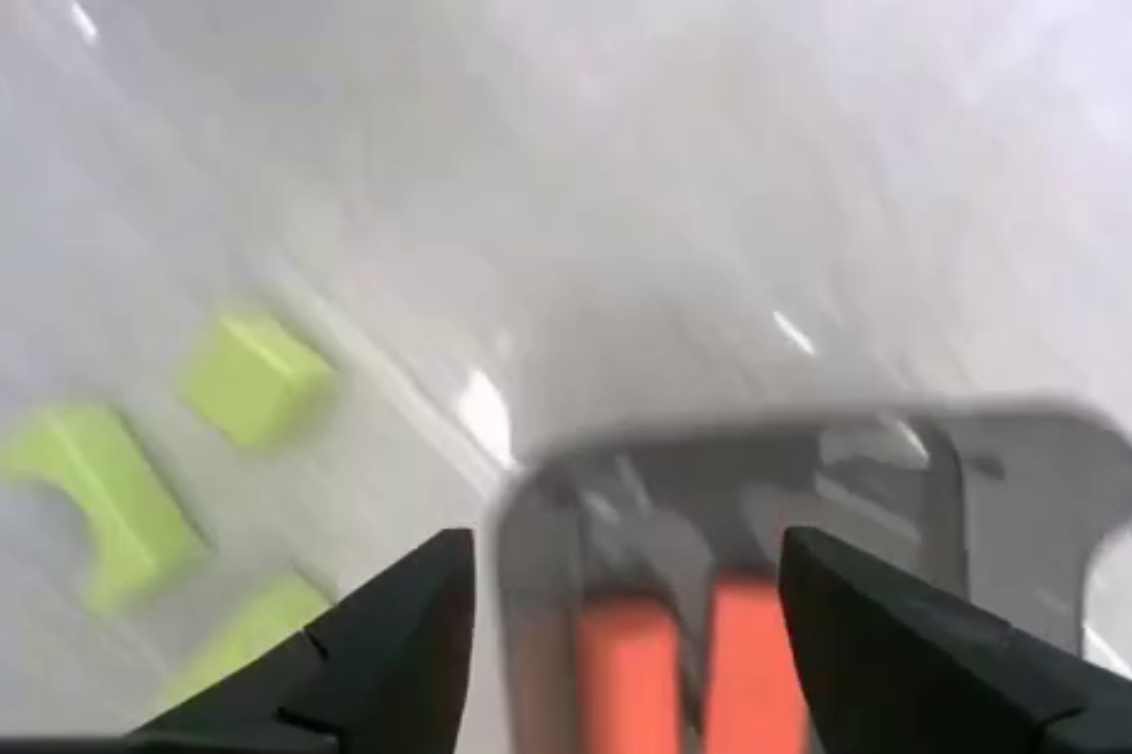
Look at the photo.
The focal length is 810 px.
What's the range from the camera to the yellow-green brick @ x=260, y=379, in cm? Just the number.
23.5
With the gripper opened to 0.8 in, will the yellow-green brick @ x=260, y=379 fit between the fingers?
nope
